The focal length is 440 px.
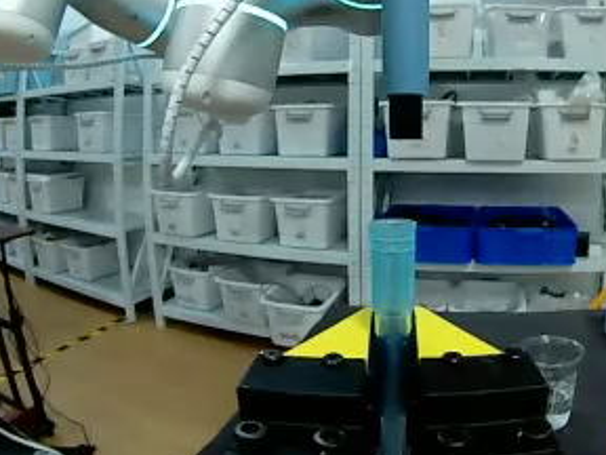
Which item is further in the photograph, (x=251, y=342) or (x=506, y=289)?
(x=251, y=342)

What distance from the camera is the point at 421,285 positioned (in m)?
2.11

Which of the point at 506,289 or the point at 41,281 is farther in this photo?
the point at 41,281

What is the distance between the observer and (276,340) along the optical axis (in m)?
2.03

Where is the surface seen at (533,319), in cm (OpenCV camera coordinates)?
(34.5, 15.4, 61.2)

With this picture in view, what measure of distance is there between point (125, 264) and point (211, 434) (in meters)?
1.26

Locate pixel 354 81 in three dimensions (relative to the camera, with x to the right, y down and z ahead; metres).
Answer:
(0.209, -0.616, 1.796)

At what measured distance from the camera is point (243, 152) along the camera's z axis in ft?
6.97

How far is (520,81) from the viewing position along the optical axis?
73.52 inches

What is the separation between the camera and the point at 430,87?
2086mm

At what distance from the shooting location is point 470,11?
154.7cm

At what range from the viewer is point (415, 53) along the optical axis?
8.6cm

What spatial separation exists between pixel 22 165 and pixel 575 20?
11.430 ft

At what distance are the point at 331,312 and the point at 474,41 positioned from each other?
144.7cm

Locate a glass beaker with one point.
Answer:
[550, 378]

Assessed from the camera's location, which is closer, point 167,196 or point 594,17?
point 594,17

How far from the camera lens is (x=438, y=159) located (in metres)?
1.72

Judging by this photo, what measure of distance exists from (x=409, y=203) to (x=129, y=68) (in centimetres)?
177.6
